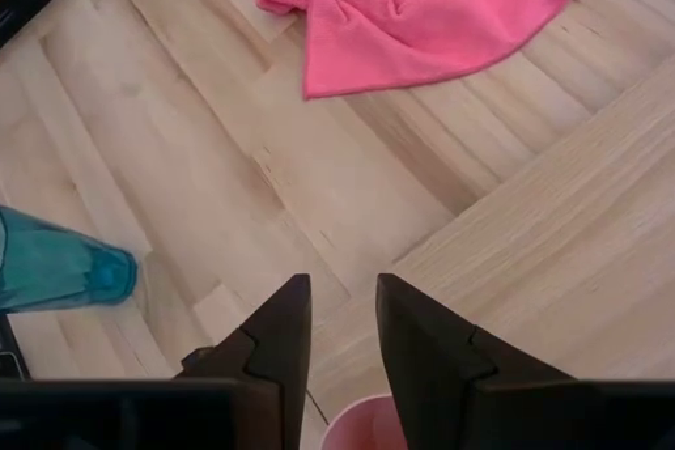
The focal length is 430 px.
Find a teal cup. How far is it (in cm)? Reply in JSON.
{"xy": [5, 264], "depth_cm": 29.5}
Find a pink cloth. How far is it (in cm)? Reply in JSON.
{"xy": [400, 32], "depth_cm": 39.9}
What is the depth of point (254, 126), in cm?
44.4
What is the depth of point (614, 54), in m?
0.358
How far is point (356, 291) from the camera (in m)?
0.373
